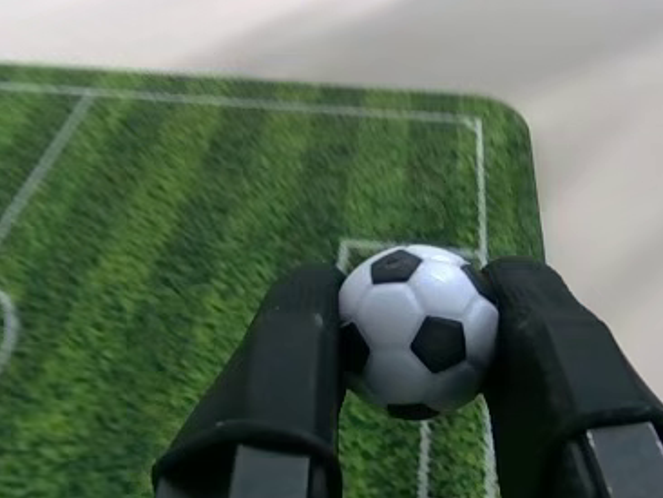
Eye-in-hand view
<question>i need the depth for the soccer ball near (417, 330)
[inches]</question>
<answer>3</answer>
<question>i need the depth for the surface at (86, 332)
[inches]</question>
<answer>6</answer>
<question>i need the depth for the surface at (571, 377)
[inches]</question>
<answer>3</answer>
<question>i need the depth for the surface at (629, 142)
[inches]</question>
<answer>7</answer>
<question>i need the depth for the surface at (40, 386)
[inches]</question>
<answer>5</answer>
<question>i need the depth for the surface at (124, 384)
[inches]</question>
<answer>5</answer>
